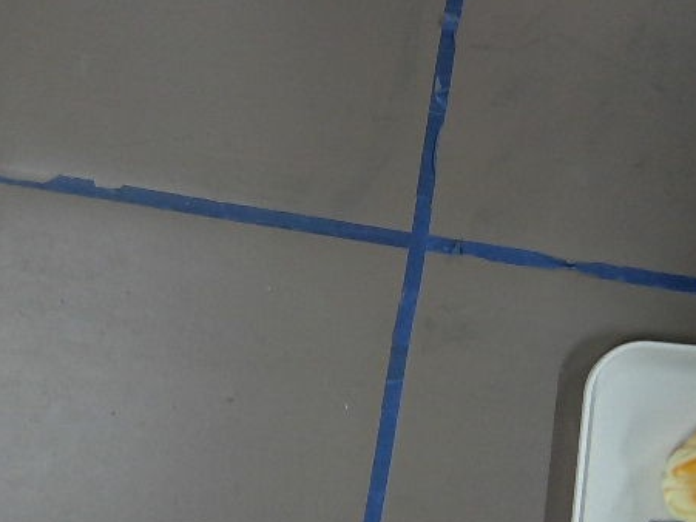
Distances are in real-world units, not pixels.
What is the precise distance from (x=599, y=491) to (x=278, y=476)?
0.19 meters

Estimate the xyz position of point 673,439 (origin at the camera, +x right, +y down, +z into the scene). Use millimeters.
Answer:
(195, 107, 421)

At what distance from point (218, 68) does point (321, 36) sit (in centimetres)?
6.2

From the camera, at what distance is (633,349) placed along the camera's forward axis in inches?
16.53

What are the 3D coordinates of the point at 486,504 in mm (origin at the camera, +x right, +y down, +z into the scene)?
(82, 144, 419)

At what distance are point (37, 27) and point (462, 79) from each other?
9.58 inches

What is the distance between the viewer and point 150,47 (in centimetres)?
41.7

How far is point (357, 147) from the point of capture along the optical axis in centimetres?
42.0

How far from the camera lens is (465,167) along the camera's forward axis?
422 millimetres

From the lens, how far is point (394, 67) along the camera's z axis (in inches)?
16.59

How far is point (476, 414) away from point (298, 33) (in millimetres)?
245

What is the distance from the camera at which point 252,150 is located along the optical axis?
418mm

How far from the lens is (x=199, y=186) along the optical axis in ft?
1.37

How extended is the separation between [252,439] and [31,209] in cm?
18.1

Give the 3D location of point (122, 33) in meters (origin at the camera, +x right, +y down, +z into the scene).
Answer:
(-0.128, -0.129, 0.416)

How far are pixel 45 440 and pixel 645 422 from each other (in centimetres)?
35.1

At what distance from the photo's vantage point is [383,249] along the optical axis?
1.378 ft

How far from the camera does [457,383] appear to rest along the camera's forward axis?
0.42 meters
